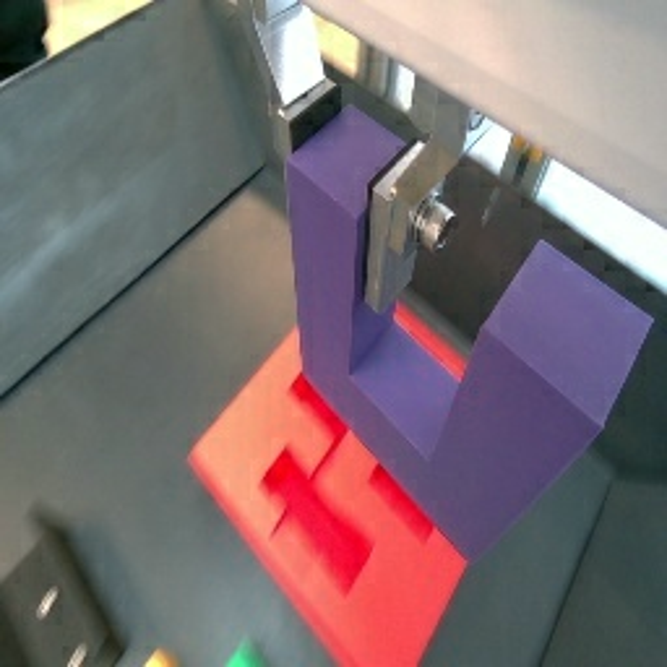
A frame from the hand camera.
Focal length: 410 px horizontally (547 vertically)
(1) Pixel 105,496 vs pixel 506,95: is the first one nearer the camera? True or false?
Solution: False.
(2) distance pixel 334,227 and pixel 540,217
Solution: 30.9 cm.
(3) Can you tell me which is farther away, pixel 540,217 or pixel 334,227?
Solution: Pixel 540,217.
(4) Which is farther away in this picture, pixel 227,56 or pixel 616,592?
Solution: Pixel 227,56.
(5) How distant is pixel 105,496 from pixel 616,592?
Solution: 47.7 cm.
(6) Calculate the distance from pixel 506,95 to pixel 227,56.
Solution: 59.5 cm.
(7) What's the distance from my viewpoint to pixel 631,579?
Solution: 34.2 cm.
